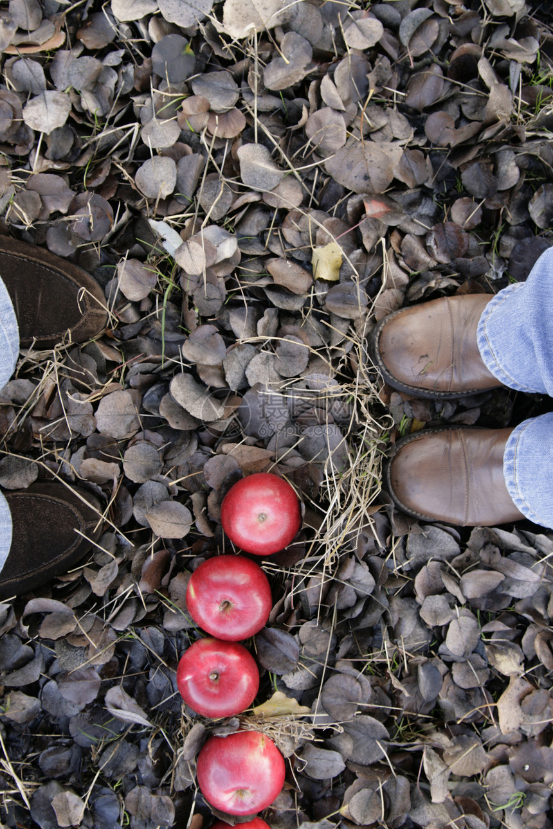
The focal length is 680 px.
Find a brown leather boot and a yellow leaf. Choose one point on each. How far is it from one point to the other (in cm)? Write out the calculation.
Brown leather boot: at (452, 477), depth ≈ 71.5 cm
Yellow leaf: at (280, 706), depth ≈ 68.4 cm
Gap in the image plane ≈ 29.0 cm
Depth gap = 71.5 − 68.4 = 3.1 cm
Straight-line distance = √(gap in the image plane² + depth gap²) = √(29.0² + 3.1²) = 29.2 cm
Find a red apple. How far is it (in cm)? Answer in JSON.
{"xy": [240, 772], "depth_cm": 63.6}
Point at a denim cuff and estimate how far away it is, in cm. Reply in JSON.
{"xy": [487, 343], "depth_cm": 69.1}
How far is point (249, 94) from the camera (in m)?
0.70
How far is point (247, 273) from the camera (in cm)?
71.4
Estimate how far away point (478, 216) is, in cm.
72.8
